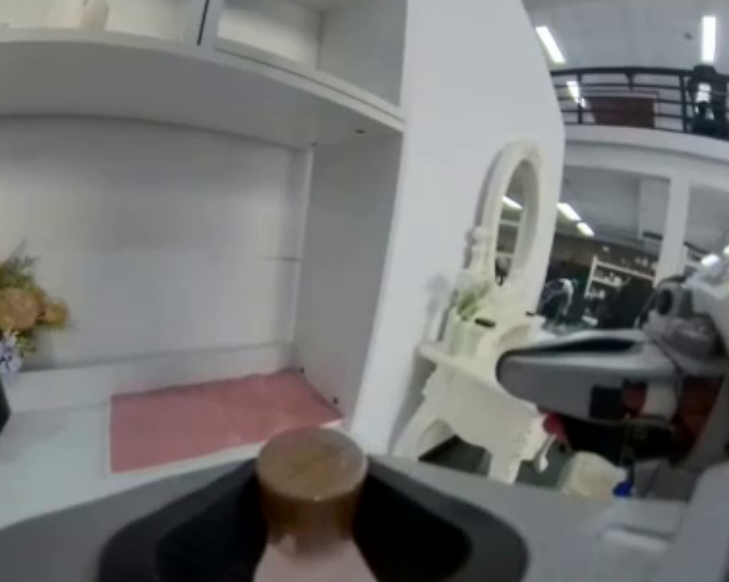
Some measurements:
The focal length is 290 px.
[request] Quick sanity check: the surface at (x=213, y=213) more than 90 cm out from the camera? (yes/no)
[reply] No.
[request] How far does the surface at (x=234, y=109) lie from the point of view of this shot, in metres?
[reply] Around 0.345 m.
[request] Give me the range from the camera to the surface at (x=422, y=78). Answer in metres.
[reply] Around 0.721 m.
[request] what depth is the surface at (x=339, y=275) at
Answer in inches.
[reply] Around 20.6 in.
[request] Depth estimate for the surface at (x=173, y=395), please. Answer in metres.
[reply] Around 0.434 m.
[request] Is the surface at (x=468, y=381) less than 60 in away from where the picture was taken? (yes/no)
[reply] Yes.
